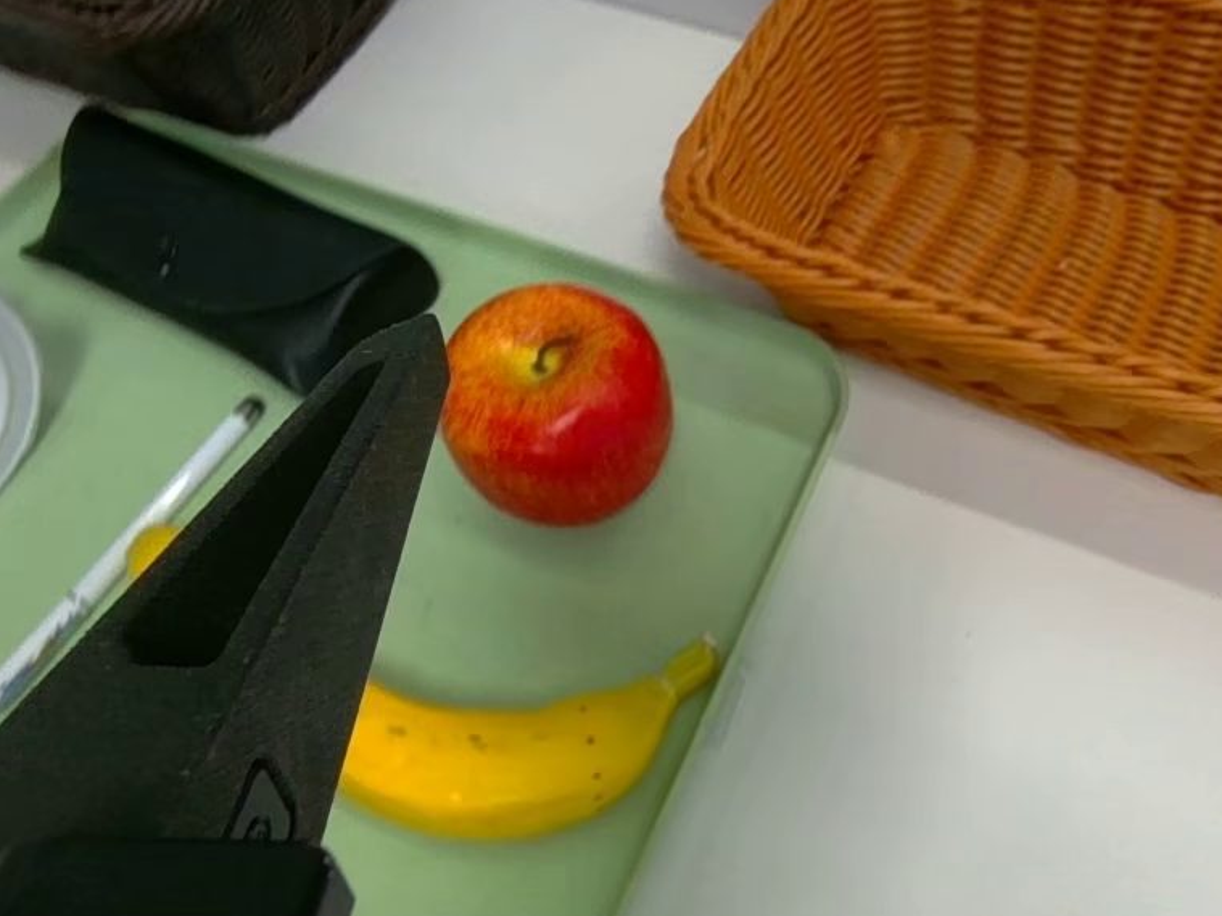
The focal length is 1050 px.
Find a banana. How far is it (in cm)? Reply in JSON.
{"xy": [483, 775], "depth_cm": 29.7}
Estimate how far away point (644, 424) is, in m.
0.339
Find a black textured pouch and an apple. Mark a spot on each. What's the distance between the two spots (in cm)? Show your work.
Black textured pouch: pixel (176, 231), depth ≈ 41.0 cm
Apple: pixel (556, 424), depth ≈ 32.3 cm
Gap in the image plane ≈ 18.3 cm
Depth gap = 41.0 - 32.3 = 8.7 cm
Straight-line distance = sqrt(gap in the image plane^2 + depth gap^2) = sqrt(18.3^2 + 8.7^2) = 20.3 cm
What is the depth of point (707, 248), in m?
0.343
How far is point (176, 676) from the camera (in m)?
0.070
